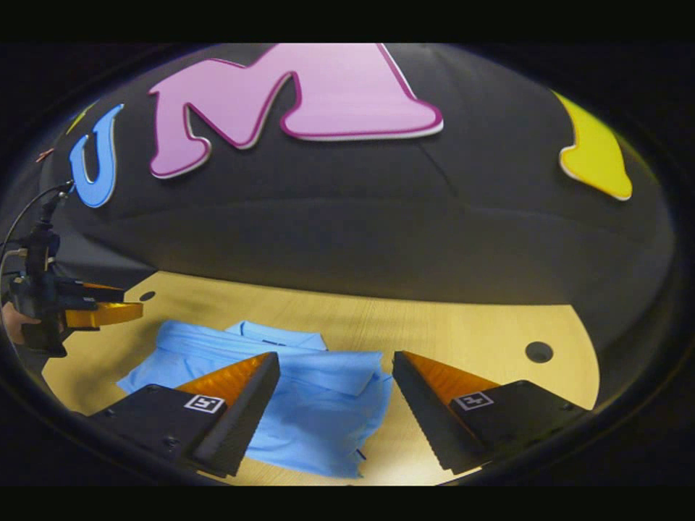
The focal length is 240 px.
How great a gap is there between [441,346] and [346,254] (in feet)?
0.705

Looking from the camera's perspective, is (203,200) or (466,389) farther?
(203,200)

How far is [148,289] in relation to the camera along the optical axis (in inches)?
19.14

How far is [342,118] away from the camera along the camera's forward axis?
0.642 ft

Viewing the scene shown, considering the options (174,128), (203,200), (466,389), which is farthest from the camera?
(203,200)

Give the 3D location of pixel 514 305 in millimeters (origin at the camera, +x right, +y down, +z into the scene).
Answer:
(332, 97, 362)

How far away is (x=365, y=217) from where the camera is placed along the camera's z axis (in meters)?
0.280

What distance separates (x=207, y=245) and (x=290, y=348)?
26.6 cm

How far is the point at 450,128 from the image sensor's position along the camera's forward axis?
7.15 inches

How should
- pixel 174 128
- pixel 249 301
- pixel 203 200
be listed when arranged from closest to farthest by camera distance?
pixel 174 128, pixel 203 200, pixel 249 301

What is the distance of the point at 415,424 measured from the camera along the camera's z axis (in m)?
0.192

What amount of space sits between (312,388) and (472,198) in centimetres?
32.8

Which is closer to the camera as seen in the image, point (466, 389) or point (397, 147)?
point (466, 389)

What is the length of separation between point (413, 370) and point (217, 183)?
330 millimetres

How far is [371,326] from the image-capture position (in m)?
0.360

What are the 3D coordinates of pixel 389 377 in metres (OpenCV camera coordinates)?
(0.058, 0.171, 0.262)

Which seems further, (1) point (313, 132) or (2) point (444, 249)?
(2) point (444, 249)

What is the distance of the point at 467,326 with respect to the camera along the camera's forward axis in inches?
13.15

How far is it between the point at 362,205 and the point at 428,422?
250 mm

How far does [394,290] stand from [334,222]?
17.4cm

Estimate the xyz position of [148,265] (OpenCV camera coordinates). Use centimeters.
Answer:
(-63.6, 1.5, 53.5)

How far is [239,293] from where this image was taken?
1.510ft

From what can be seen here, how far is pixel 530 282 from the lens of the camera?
296mm
